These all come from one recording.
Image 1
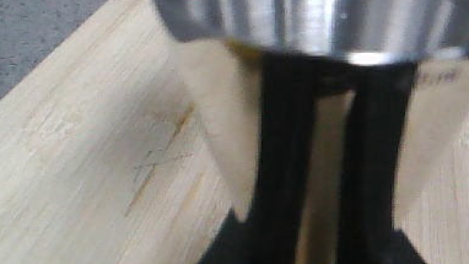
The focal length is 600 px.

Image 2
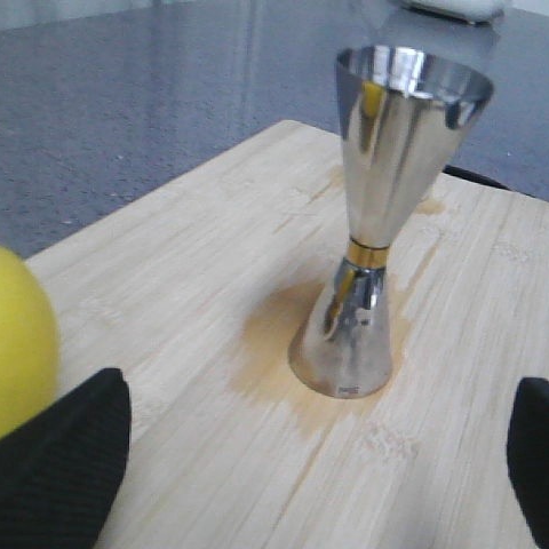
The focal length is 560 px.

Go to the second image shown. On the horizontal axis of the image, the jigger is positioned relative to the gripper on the right.
